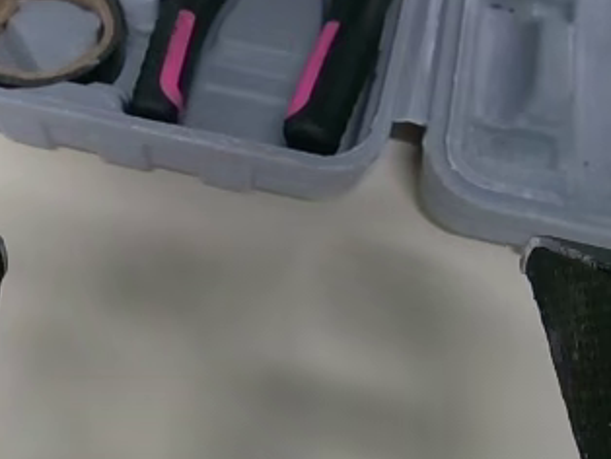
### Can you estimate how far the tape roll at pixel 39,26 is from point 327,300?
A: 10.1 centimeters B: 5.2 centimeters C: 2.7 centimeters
A

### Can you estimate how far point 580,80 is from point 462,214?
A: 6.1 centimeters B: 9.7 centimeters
A

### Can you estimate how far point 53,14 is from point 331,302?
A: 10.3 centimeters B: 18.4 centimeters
A

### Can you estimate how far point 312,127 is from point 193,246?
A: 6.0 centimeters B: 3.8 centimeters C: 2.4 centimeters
B

